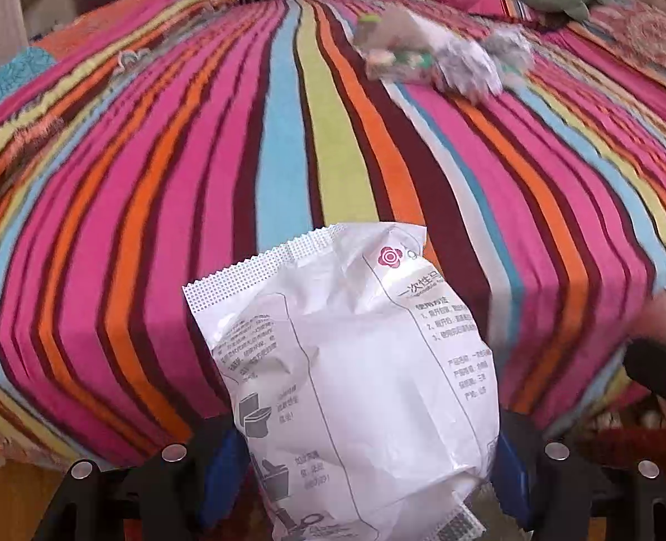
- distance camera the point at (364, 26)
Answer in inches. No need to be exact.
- Approximately 15 inches
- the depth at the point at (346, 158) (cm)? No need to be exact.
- Approximately 22 centimeters
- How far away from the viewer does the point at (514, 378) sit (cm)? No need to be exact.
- Approximately 20 centimeters
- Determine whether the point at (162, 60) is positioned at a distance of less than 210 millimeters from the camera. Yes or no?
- No
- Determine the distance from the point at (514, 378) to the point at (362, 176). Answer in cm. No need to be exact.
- Approximately 17 centimeters
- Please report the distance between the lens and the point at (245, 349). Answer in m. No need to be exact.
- Approximately 0.10 meters
